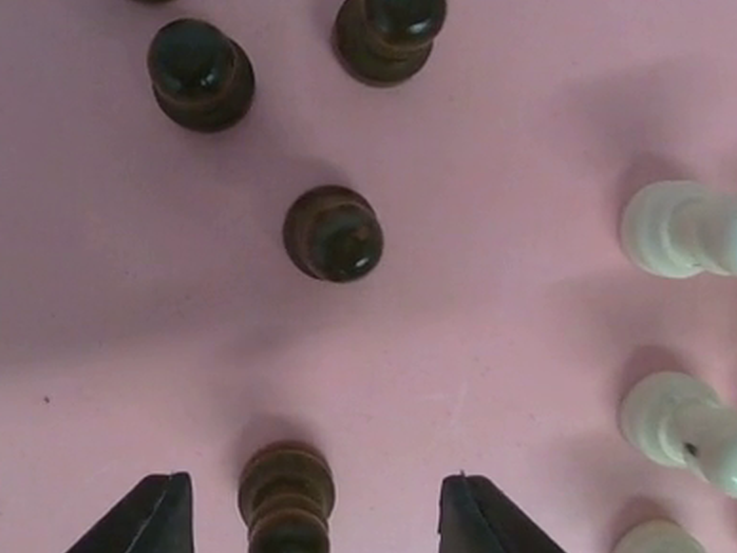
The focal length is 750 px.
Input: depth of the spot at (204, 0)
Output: The camera is separated from the spot at (204, 0) by 11.7 centimeters.
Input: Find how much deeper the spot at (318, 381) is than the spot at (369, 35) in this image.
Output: Subtracting the depth of the spot at (369, 35) from that of the spot at (318, 381) gives 2.6 centimeters.
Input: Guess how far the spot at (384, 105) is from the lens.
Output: In this image, the depth of the spot at (384, 105) is roughly 12.3 centimeters.
